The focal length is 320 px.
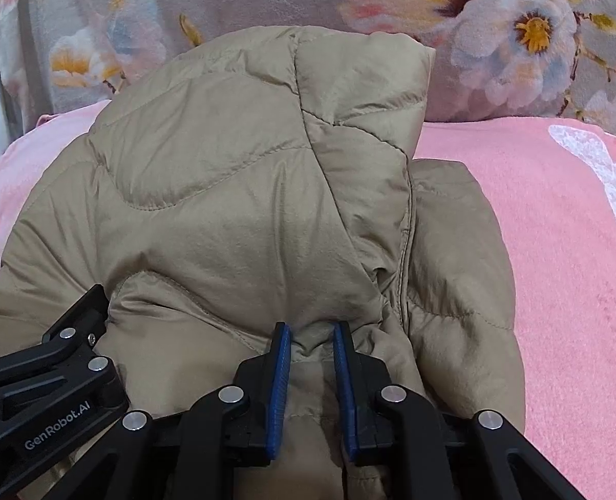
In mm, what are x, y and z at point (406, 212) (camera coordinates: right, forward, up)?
(40, 124, 16)

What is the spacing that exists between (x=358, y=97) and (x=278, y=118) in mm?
36

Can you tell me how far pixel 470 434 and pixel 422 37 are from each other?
0.400 m

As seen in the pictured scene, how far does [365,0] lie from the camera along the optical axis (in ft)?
0.911

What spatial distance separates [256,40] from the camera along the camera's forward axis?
0.165 metres

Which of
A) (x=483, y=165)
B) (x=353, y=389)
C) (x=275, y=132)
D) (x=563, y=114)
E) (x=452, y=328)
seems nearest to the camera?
(x=353, y=389)

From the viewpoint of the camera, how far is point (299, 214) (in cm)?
11.2

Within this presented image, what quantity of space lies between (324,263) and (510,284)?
0.078 m

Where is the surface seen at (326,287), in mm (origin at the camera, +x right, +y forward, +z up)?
(7, 111, -13)

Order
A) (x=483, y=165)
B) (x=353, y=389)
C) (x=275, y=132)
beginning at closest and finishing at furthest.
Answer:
(x=353, y=389), (x=275, y=132), (x=483, y=165)

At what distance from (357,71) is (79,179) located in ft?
0.494

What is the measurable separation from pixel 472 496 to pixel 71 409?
111 millimetres

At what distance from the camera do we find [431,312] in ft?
0.362

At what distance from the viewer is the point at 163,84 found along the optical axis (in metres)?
0.156

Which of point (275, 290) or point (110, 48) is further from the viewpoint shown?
point (110, 48)

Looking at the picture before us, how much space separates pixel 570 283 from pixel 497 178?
126 mm

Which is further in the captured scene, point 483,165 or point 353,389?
point 483,165

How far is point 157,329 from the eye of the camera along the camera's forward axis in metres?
0.104

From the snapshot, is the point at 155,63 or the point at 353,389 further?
the point at 155,63

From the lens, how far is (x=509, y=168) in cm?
26.2

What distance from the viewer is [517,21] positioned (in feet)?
0.827

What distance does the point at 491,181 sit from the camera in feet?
0.811

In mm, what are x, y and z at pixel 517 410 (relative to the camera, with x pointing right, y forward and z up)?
(62, 70, -48)
